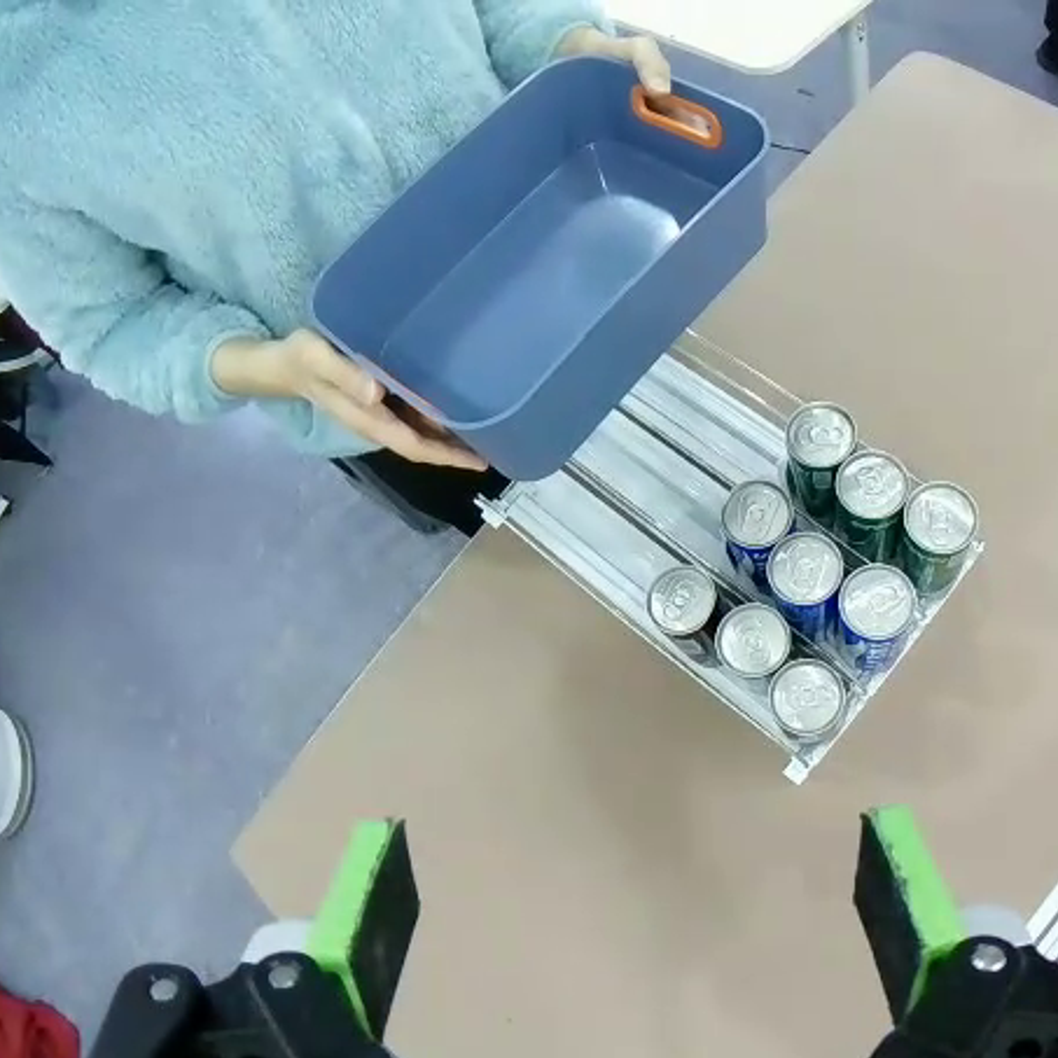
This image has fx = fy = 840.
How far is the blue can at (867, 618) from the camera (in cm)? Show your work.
Actual span ~ 5.0 cm
Edges: (839, 618), (914, 618)
Span in pixels = 914 - 839 = 75 px
Distance from the camera = focal length * actual span / span in pixels = 840 * 5.0 / 75 = 56.0 cm
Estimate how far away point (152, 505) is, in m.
2.062
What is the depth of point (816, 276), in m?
0.775
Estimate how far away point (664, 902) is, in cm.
65.1
